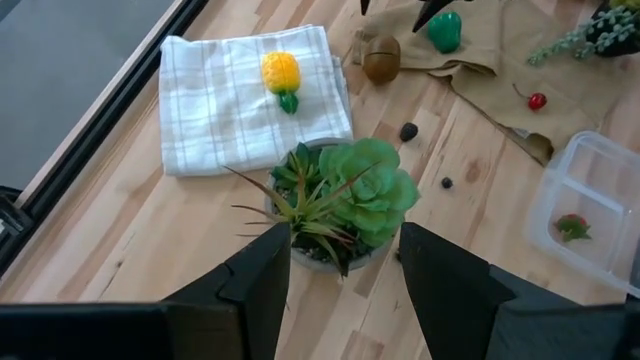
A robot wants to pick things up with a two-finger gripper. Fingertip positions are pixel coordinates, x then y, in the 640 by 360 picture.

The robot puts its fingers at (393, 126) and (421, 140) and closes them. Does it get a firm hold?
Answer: Yes

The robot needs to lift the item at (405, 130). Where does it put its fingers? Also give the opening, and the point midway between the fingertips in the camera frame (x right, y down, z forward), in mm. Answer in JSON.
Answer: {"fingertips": [[395, 125], [418, 143]], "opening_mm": 43, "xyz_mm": [121, -69, 462]}

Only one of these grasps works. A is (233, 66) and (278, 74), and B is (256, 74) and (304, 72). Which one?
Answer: B

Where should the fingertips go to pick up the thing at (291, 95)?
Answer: [[255, 87], [306, 87]]

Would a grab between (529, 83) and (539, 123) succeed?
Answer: No

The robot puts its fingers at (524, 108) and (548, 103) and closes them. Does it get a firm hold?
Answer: Yes

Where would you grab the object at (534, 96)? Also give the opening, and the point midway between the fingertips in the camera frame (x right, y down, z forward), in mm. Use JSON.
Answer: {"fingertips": [[521, 116], [546, 90]], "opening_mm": 67, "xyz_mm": [324, -121, 491]}

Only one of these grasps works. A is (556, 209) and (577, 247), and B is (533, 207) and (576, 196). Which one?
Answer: A

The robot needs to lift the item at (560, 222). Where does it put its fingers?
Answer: [[557, 209], [573, 248]]

